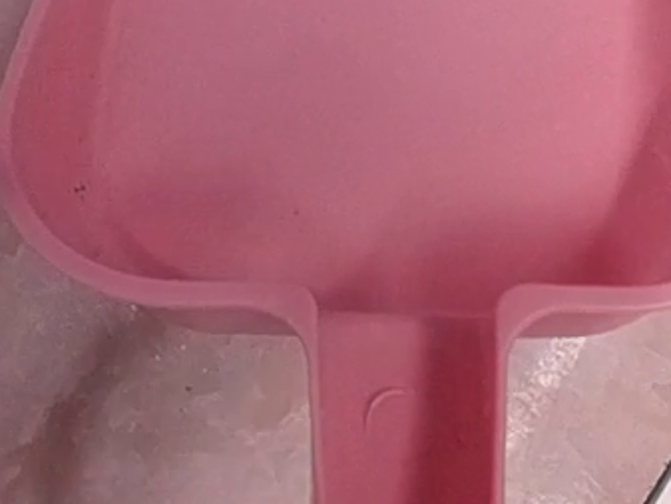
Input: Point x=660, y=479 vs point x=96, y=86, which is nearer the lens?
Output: point x=96, y=86
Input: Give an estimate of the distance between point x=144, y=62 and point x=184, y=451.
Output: about 132 mm
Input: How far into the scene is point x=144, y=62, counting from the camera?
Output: about 141 mm
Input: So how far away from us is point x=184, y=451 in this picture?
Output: about 222 mm
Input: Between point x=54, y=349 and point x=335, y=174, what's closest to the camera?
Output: point x=335, y=174
